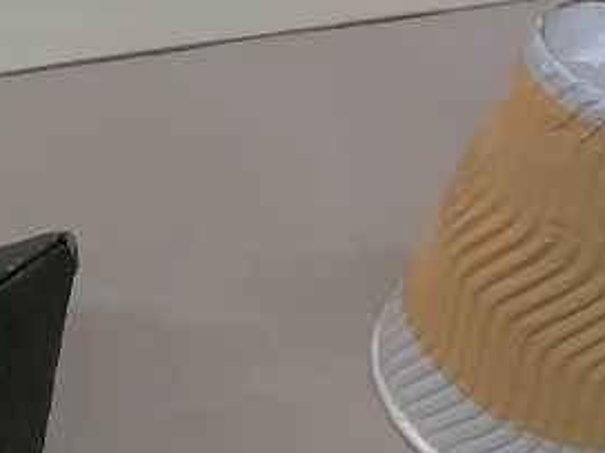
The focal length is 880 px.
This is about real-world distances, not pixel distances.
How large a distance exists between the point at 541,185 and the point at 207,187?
114mm

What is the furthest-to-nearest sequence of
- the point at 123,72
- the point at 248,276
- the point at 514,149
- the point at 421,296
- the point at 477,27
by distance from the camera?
the point at 477,27 → the point at 123,72 → the point at 248,276 → the point at 421,296 → the point at 514,149

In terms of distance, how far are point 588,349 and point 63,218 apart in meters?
0.13

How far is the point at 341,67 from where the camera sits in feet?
1.04

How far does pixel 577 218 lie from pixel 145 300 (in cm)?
10.3

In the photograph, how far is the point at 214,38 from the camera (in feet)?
1.04

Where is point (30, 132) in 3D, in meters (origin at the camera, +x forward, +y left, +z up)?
(0.253, 0.079, 0.027)

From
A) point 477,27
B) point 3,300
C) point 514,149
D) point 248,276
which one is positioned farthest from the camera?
point 477,27

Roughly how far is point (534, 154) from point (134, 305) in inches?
3.94

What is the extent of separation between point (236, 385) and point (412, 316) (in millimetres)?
41

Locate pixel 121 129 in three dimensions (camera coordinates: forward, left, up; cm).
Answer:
(26.2, 5.4, 2.9)

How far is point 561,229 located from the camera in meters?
0.16

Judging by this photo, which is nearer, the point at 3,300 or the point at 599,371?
the point at 3,300

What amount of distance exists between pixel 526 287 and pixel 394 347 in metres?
0.04

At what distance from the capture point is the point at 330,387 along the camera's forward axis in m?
0.20

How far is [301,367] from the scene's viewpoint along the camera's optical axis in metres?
0.20

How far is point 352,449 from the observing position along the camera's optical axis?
0.18 m

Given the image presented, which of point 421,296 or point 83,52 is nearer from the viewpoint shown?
point 421,296

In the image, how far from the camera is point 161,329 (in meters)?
0.20

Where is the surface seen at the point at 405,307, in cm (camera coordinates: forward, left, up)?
(19.7, -2.3, -1.8)

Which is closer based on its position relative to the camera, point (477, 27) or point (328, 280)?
point (328, 280)

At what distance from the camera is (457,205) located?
0.578 ft

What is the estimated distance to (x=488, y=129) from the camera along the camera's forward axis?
0.17 meters
